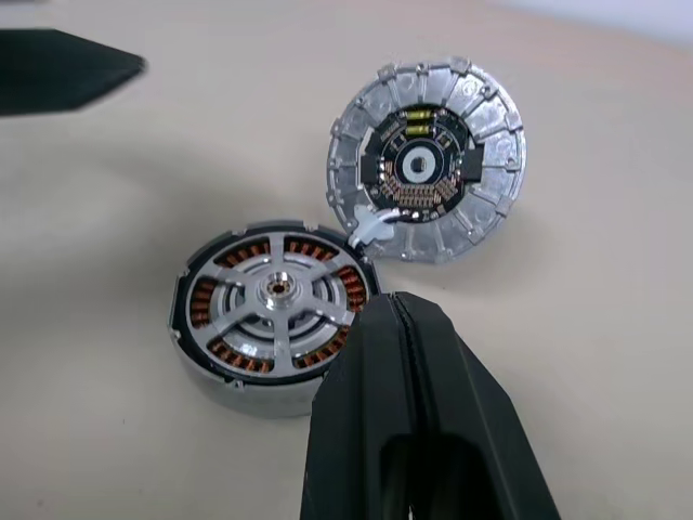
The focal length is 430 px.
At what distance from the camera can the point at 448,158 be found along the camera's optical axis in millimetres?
194

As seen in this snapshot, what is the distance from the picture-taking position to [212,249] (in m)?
0.204

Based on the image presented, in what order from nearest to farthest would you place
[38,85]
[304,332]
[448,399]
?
[448,399], [38,85], [304,332]

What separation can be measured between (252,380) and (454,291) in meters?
0.114

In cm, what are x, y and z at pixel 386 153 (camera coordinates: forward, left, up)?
(20.6, -2.1, 5.0)

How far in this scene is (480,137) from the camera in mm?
183

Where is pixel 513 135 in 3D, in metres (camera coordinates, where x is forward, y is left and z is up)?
(0.179, -0.072, 0.051)

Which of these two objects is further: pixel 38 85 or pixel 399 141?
pixel 399 141

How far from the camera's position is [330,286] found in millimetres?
198

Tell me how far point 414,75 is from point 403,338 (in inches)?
6.06

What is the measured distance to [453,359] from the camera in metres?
0.069

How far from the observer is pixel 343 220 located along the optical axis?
212 millimetres

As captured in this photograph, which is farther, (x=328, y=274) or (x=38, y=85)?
(x=328, y=274)

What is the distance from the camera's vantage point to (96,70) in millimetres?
122

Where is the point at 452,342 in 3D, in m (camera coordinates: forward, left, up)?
(0.072, -0.018, -0.014)

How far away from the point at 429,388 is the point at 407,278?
0.165m

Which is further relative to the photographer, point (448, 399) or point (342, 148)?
point (342, 148)

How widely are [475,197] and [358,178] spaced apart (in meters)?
0.057

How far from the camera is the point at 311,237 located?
0.215m

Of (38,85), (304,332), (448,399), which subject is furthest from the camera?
(304,332)

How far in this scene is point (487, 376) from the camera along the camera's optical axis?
0.069m

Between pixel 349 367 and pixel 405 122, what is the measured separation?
15.6cm
